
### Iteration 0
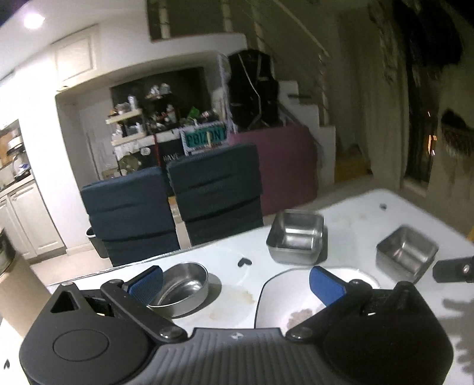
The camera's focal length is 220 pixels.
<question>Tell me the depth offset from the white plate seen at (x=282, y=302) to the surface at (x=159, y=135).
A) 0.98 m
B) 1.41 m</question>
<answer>B</answer>
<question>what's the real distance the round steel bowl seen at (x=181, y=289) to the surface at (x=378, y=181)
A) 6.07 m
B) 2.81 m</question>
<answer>B</answer>
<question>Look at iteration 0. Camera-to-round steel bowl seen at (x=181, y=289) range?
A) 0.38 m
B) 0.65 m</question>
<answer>A</answer>

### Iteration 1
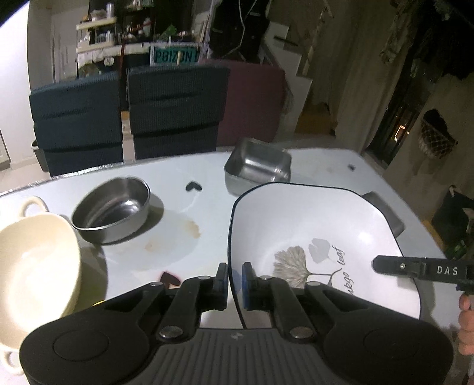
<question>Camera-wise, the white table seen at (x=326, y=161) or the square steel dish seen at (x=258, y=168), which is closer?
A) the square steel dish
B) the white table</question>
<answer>A</answer>
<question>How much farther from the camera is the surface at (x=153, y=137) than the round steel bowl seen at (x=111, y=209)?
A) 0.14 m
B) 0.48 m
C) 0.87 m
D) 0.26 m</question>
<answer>B</answer>

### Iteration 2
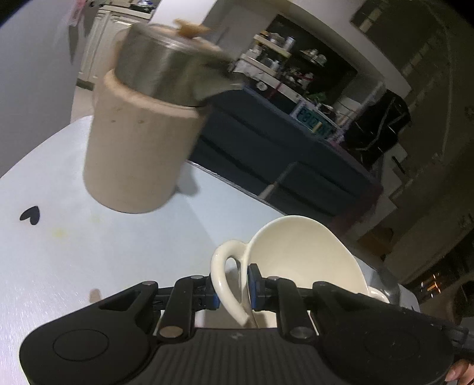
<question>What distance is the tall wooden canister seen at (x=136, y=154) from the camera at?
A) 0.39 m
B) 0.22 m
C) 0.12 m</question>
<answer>B</answer>
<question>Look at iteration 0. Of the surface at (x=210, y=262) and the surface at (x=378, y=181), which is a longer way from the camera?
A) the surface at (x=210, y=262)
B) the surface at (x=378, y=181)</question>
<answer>B</answer>

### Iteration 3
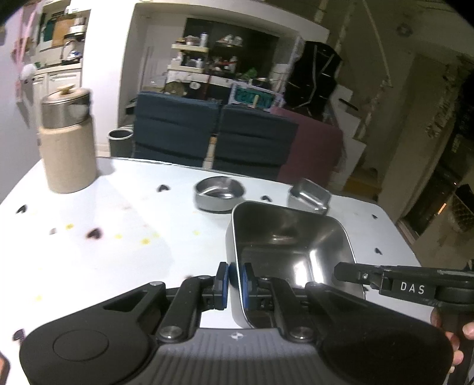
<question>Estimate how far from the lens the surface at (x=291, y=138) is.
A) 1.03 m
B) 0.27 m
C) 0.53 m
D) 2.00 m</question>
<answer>A</answer>
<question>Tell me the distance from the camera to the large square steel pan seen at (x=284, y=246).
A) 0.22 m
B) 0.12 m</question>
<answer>A</answer>
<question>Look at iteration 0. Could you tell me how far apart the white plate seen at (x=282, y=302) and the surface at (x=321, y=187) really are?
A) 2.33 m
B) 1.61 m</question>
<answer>A</answer>
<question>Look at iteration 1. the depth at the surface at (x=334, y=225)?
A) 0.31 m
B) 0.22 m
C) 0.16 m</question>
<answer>B</answer>
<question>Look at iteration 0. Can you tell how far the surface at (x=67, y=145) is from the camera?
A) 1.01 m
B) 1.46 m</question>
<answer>B</answer>
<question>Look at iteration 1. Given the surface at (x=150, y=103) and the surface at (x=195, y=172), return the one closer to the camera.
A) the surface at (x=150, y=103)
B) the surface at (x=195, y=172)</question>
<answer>B</answer>
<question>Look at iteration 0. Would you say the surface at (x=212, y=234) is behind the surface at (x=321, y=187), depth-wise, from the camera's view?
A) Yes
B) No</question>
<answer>B</answer>
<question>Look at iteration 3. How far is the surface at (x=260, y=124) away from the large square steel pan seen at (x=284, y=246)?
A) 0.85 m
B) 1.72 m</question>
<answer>A</answer>
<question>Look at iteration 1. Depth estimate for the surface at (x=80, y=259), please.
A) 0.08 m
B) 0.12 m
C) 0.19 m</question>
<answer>C</answer>
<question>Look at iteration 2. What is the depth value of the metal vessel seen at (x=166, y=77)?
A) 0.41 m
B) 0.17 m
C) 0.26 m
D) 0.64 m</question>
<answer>B</answer>
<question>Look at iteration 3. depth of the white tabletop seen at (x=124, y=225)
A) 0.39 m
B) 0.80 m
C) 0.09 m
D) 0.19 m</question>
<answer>A</answer>
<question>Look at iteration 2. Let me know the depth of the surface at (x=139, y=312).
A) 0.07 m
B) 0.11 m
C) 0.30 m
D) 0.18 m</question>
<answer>A</answer>
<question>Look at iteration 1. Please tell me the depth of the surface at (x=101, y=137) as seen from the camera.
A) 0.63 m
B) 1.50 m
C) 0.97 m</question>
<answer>A</answer>
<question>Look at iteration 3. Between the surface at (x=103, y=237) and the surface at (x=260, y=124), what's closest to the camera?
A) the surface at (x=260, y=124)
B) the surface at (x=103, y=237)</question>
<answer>B</answer>
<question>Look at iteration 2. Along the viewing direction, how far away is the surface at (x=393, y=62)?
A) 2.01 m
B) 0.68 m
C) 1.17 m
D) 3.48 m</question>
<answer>C</answer>
